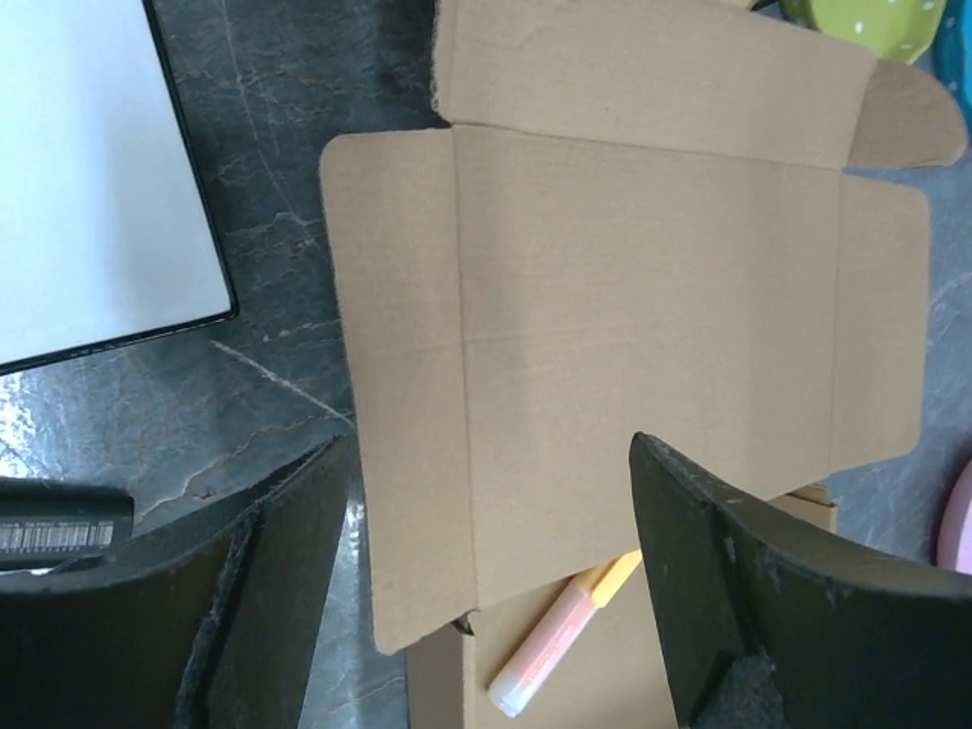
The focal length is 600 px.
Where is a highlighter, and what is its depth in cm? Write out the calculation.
Location: (596, 585)
Edge pixels: (547, 612), (577, 636)
Span in the image = √((577 − 547)² + (636 − 612)²) = 38 px
Real span ≈ 2.0 cm
Depth = focal length × real span ÷ span in the image = 600 × 2.0 ÷ 38 = 31.6 cm
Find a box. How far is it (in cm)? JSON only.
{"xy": [609, 682], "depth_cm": 36.5}
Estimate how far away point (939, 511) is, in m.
0.59
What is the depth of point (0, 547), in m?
0.19
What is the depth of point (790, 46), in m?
0.28
